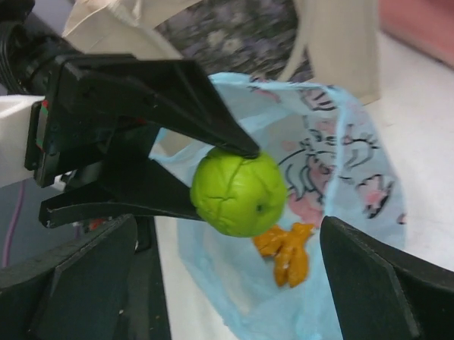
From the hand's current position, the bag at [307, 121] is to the right.
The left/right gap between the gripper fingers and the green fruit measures 0.5 centimetres to the right.
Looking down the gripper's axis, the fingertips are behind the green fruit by 4.9 centimetres.
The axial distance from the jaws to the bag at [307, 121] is 21.5 centimetres.
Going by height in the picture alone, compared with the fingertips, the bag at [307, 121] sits higher.
